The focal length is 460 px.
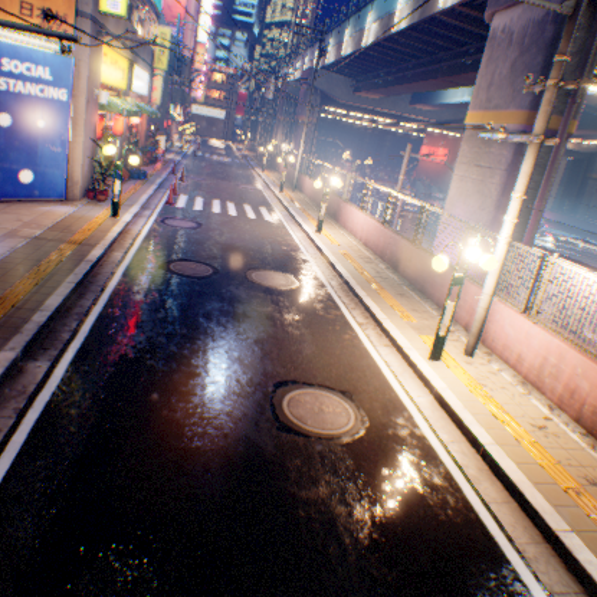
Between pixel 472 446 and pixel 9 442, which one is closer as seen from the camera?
pixel 9 442

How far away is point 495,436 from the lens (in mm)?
6656

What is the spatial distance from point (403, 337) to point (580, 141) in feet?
150

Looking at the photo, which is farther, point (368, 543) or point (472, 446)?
point (472, 446)

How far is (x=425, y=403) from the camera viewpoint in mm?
7522

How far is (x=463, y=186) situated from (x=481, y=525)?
429 inches

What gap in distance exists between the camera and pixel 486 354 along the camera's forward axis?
936cm

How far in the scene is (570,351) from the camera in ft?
24.9

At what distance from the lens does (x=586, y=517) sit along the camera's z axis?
5.47 meters

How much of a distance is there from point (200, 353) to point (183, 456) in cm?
246

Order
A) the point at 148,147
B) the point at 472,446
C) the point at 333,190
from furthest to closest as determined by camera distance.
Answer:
1. the point at 148,147
2. the point at 333,190
3. the point at 472,446

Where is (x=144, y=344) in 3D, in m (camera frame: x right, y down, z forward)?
(-2.51, 0.72, 7.53)

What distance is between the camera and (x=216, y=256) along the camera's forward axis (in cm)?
1291

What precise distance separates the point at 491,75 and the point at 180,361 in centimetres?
1194

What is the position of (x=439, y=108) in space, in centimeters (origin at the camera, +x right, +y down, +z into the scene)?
(1214, -1644, 3864)

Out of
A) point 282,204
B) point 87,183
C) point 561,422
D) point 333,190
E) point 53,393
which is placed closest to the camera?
point 53,393

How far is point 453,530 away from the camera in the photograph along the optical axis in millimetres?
5177

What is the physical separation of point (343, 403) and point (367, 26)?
88.4 ft

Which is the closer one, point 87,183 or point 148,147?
point 87,183

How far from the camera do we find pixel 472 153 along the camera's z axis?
13626 mm

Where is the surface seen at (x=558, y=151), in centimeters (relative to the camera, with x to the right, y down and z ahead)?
(661, -376, 1156)

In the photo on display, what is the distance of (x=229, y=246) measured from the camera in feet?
46.6

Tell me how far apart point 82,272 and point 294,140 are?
36597 millimetres
